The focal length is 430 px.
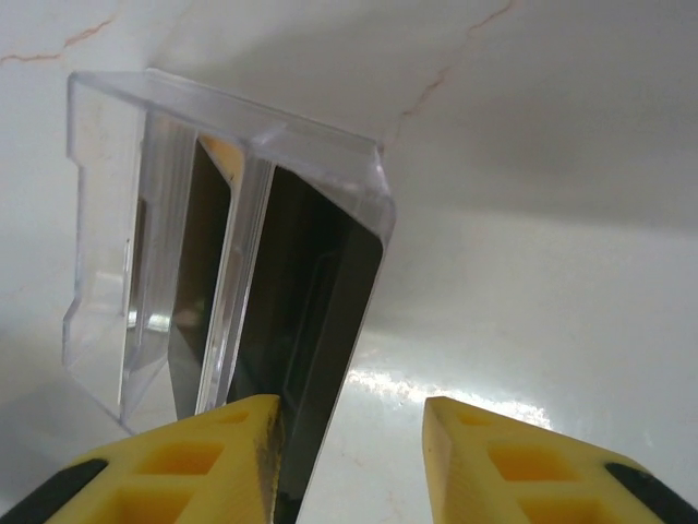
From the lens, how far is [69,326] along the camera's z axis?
212 millimetres

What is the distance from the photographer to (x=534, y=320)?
0.135 meters

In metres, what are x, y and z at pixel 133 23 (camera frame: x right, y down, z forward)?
(-0.077, -0.086, 0.153)

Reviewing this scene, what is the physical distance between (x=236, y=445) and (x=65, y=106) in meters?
0.171

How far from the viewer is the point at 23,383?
24.0cm

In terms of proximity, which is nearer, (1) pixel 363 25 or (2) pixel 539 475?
(2) pixel 539 475

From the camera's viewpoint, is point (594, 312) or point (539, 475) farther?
point (594, 312)

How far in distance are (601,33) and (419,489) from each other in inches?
6.48

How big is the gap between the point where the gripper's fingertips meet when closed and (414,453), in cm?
8.5

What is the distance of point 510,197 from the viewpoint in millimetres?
127

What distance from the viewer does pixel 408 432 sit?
0.535 ft

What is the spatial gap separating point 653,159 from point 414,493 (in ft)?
0.470

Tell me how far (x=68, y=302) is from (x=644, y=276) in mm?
238

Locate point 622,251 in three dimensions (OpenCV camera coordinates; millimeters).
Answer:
(79, -3, 121)

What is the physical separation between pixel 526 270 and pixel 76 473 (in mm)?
121

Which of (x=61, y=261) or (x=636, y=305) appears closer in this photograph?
(x=636, y=305)

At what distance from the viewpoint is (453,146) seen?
0.423 feet

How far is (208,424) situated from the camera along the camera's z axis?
0.075 meters

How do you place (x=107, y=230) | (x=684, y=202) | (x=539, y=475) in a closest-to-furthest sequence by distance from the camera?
1. (x=539, y=475)
2. (x=684, y=202)
3. (x=107, y=230)

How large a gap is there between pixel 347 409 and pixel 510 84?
0.128m

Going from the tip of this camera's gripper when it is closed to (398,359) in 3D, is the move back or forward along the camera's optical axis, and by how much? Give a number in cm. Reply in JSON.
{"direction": "forward", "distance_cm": 6.2}

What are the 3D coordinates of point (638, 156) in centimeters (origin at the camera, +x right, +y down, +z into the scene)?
(7.8, -2.8, 11.4)

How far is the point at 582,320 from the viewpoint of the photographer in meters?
0.130

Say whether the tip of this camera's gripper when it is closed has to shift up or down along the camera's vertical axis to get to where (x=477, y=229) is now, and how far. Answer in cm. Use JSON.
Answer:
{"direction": "up", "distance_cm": 4.4}

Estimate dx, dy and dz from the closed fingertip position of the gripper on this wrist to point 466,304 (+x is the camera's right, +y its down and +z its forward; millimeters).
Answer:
(38, -20, 47)

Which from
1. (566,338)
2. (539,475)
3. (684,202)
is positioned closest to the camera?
(539,475)

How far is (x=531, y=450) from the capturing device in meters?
0.070
